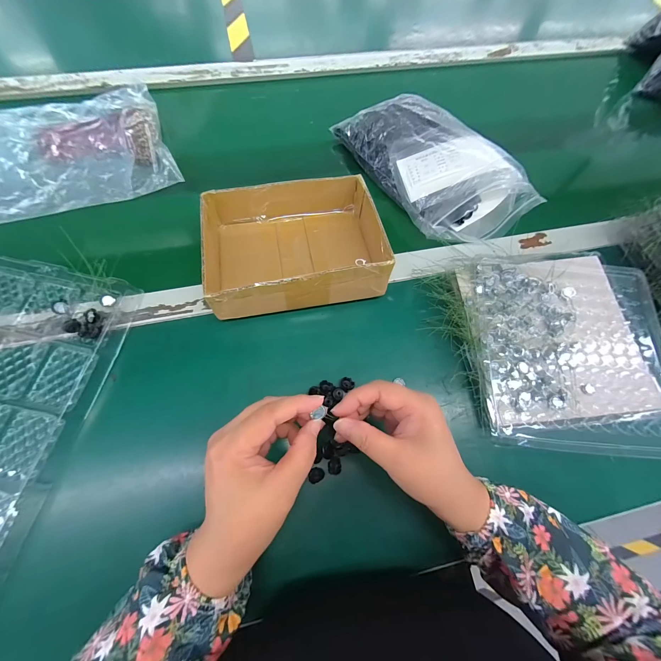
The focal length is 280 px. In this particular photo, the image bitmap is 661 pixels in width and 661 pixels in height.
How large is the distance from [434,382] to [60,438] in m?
0.400

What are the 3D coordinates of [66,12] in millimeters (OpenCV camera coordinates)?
(-939, -1134, 1001)

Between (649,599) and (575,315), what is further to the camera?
(575,315)

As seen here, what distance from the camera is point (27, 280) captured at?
13.38 inches

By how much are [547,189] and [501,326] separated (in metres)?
0.935

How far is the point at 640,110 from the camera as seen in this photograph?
1.937ft

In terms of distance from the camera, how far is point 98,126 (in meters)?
0.435

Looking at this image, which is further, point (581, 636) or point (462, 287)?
point (462, 287)

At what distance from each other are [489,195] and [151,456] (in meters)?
0.544

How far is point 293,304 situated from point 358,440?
0.174 metres

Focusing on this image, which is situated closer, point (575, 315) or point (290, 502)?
point (290, 502)

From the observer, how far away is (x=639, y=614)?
20.5 centimetres

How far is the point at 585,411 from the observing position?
291 mm

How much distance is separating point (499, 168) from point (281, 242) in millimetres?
302

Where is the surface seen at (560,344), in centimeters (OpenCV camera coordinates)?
(25.3, 1.5, 31.0)

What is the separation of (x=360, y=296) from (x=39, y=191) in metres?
0.490

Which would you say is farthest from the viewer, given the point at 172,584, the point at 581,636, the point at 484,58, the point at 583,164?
the point at 583,164

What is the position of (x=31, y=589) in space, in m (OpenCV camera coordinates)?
(-0.260, 0.225, 0.244)

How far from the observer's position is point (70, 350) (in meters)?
0.313

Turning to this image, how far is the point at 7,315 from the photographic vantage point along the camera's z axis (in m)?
0.325

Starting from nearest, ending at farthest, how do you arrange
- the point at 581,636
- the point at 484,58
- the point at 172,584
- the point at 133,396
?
the point at 172,584
the point at 581,636
the point at 133,396
the point at 484,58

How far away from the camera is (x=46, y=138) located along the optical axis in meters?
0.429

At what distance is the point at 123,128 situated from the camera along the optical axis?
417 millimetres
